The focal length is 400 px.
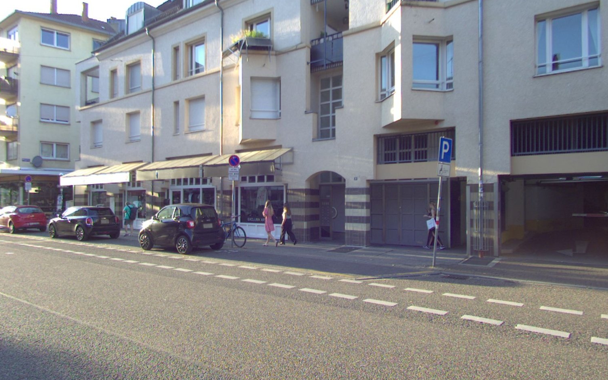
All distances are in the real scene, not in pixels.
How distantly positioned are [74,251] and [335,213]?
31.3 feet

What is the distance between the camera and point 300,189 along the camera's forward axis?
1550cm

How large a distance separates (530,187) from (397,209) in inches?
334

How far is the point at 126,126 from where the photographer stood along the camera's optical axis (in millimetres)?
22296

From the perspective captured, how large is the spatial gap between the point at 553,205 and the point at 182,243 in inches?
714

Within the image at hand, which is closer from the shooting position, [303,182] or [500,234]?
[500,234]

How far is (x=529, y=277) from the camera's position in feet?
29.7

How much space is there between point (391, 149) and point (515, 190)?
475 centimetres

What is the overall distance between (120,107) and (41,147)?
14.5 metres

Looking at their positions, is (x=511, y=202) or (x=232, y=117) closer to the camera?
(x=511, y=202)

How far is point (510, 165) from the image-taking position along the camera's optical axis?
38.6ft

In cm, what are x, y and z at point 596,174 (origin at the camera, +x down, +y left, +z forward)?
(-39, -751, 1109)

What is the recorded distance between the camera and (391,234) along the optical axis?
1506cm

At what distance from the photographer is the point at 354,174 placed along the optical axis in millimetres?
14335

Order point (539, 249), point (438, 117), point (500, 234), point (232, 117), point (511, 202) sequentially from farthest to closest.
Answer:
point (232, 117) > point (511, 202) > point (539, 249) > point (438, 117) > point (500, 234)

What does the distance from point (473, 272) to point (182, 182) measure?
1434 centimetres

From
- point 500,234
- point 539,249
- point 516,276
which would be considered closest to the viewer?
point 516,276

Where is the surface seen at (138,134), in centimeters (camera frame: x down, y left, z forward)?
(-304, 923, 2184)

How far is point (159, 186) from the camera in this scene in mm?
20298

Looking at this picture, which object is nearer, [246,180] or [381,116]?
[381,116]

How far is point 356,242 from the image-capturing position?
14.2 meters

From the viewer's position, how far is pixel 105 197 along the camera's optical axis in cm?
2429

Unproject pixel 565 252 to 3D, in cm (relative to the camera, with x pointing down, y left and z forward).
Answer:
(184, -790, 1297)
